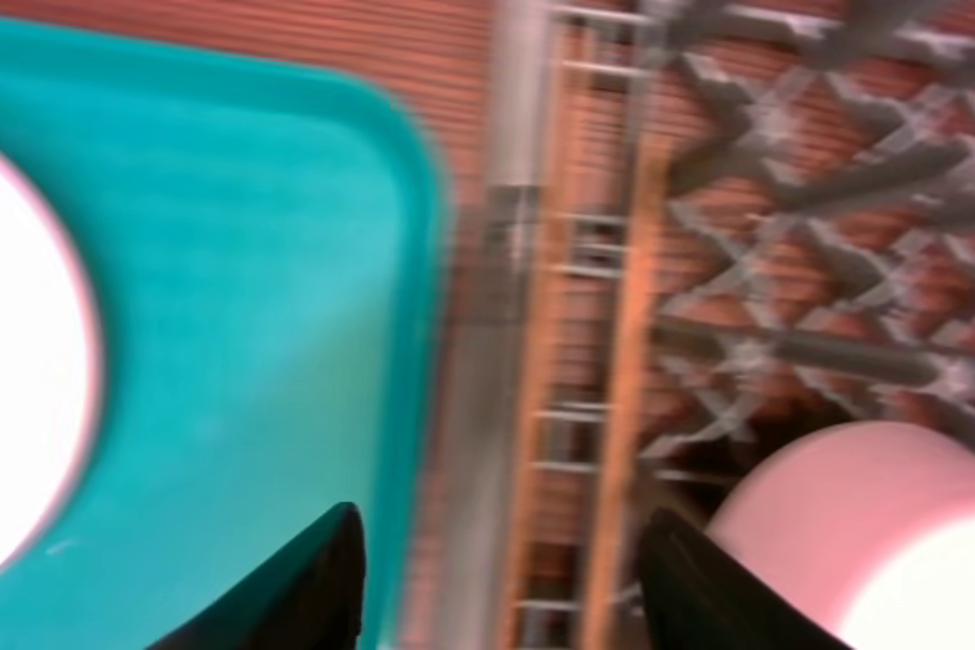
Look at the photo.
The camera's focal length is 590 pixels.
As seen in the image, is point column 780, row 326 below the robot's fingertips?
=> no
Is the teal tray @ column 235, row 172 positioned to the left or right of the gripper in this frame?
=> left
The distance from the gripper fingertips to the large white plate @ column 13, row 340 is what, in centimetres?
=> 21.6
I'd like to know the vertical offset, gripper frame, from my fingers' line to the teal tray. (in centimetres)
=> 3.2 up
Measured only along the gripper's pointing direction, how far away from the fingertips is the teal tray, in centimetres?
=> 14.9
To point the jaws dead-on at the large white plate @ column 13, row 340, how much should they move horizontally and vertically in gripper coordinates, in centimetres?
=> 17.9 left, then 2.3 down
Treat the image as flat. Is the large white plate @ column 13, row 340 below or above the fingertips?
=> above
